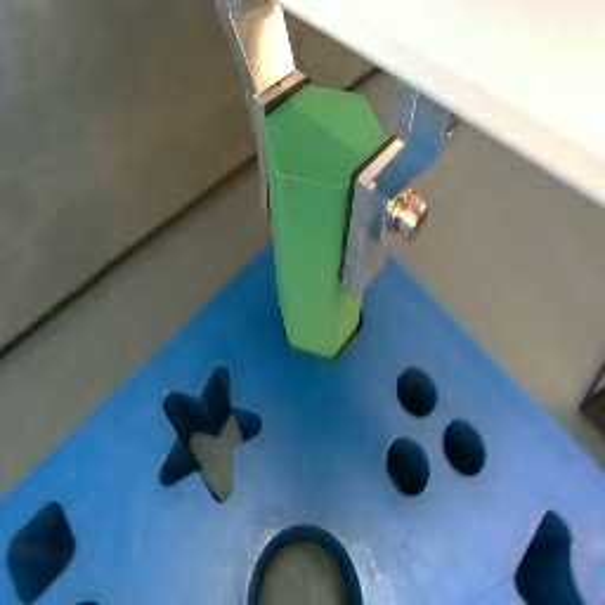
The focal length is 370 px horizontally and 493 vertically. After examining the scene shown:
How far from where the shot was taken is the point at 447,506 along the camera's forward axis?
0.494 ft

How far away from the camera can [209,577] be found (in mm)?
141

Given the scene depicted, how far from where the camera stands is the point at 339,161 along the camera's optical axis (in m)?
0.121

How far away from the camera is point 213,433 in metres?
0.205

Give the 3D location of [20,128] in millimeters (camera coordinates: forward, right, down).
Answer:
(216, -162, -78)

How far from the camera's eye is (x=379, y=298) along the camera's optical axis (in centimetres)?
19.0

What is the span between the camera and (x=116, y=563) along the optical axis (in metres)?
0.143

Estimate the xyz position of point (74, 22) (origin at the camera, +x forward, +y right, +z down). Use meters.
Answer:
(0.222, -0.134, -0.129)

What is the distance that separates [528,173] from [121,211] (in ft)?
1.016

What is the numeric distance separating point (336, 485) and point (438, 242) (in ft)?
0.553

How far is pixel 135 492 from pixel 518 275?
0.256 m

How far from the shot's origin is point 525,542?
145 mm

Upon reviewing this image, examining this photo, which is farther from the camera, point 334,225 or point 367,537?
point 367,537

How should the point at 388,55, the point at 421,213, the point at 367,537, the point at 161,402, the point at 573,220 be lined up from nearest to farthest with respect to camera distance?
1. the point at 388,55
2. the point at 421,213
3. the point at 367,537
4. the point at 161,402
5. the point at 573,220

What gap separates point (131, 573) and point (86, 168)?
186 millimetres

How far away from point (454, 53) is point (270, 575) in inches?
7.26

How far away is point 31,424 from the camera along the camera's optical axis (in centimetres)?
21.5

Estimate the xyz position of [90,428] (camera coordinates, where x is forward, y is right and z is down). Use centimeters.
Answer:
(16.4, -9.1, 4.1)

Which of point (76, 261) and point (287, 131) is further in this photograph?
point (76, 261)

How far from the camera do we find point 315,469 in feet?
0.514

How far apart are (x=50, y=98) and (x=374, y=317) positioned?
21.5cm

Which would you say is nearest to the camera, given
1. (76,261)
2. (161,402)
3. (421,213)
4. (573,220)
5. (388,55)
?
(388,55)

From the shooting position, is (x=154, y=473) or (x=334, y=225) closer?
(x=334, y=225)
